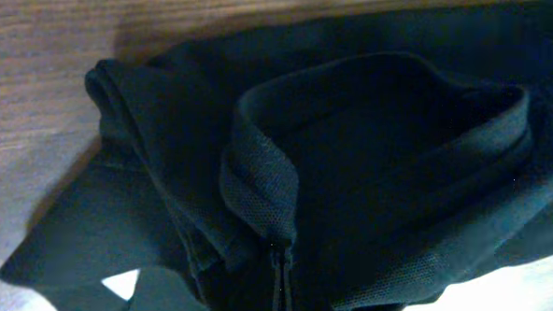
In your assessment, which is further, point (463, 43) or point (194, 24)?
point (463, 43)

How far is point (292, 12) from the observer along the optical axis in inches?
5.32

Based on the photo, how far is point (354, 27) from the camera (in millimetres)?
142

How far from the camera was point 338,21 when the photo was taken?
0.456 ft

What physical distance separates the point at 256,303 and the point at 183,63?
107 mm

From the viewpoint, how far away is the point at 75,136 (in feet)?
0.461

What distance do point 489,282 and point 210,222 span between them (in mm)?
274

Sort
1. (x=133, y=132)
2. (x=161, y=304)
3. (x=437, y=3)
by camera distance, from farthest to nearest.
(x=161, y=304), (x=437, y=3), (x=133, y=132)

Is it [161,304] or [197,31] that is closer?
[197,31]

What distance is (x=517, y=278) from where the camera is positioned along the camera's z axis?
269 millimetres

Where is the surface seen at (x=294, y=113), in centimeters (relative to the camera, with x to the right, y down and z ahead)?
(0.9, -2.0, 14.5)

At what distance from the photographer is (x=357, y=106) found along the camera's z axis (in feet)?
0.497

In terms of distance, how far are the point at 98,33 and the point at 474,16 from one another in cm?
17.8

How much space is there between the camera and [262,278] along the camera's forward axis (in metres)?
0.071

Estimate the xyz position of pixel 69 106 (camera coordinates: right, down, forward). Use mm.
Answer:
(-91, -21, 135)

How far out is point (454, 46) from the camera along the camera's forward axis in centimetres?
15.5

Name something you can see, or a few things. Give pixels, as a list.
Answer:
- black fabric (378, 173)

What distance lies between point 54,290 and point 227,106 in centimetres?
13.7
